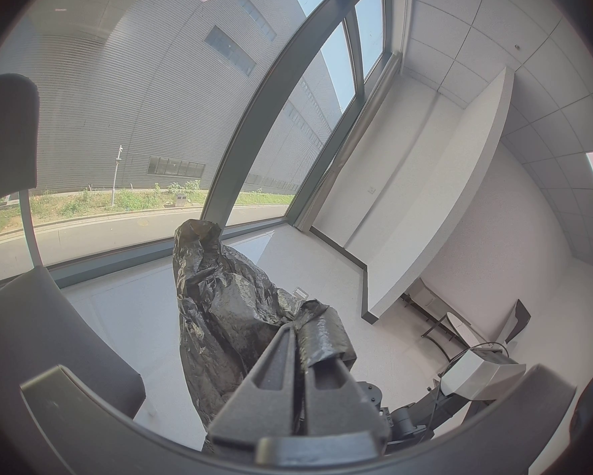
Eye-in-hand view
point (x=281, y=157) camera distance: 1.5 m
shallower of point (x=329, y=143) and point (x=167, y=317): point (x=167, y=317)
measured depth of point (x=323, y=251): 2.3 m
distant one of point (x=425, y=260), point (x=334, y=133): point (x=334, y=133)
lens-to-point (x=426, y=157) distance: 1.9 m
